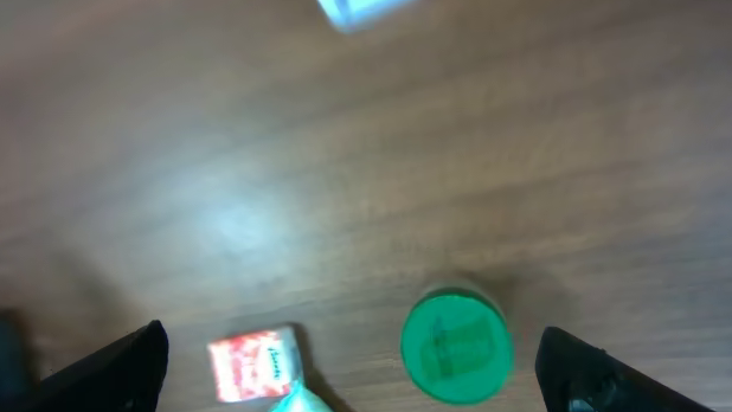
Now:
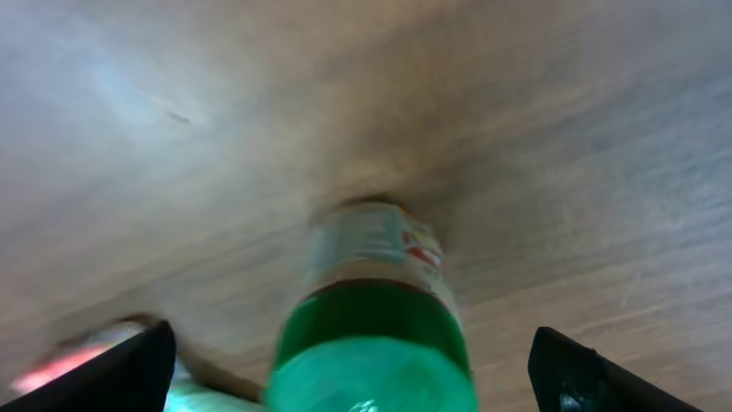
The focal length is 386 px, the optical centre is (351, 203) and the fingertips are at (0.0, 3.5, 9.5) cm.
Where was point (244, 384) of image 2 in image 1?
[340, 404]
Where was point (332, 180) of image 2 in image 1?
[444, 260]
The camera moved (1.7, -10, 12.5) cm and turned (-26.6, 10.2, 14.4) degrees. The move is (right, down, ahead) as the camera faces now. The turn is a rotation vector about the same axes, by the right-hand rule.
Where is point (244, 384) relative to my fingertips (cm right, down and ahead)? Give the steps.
Same point in image 1: (340, 404)
Lens distortion: small
With the camera's turn undone = (340, 404) rotated by (26.6, -10.2, -14.4) degrees = (299, 217)
Shift in y = 217 - 384 = -167 px
Pixels from centre = 217 - 203 = 14 px
Depth = (focal length · move down - pixels from centre · move ahead) / shift = (386 · (-10) - 14 · 12.5) / (-167) = (-3860 - 175) / (-167) = -4035 / (-167) = 24.2 cm
Right of the camera = (x - centre x) · depth / focal length = (244 - 351) · 24.2 / 386 = -6.7 cm
Down from the camera = (y - centre y) · depth / focal length = (384 - 203) · 24.2 / 386 = 11.3 cm
Offset = (right, down, depth) - fingertips = (-6.7, 11.3, 24.2) - (0.0, 3.5, 9.5) = (-6.7, 7.8, 14.7) cm
Is that point where the fingertips would close? no
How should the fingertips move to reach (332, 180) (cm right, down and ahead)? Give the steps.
Same point in image 1: (444, 260)
Lens distortion: small
With the camera's turn undone = (444, 260) rotated by (26.6, -10.2, -14.4) degrees = (364, 61)
Shift in y = 61 - 180 = -119 px
Pixels from centre = 61 - 203 = -142 px
Depth = (focal length · move down - pixels from centre · move ahead) / shift = (386 · (-10) - (-142) · 12.5) / (-119) = (-3860 - (-1775)) / (-119) = -2085 / (-119) = 17.5 cm
Right of the camera = (x - centre x) · depth / focal length = (332 - 351) · 17.5 / 386 = -0.9 cm
Down from the camera = (y - centre y) · depth / focal length = (180 - 203) · 17.5 / 386 = -1.0 cm
Offset = (right, down, depth) - fingertips = (-0.9, -1.0, 17.5) - (0.0, 3.5, 9.5) = (-0.9, -4.5, 8.0) cm
Is that point where the fingertips would close? no
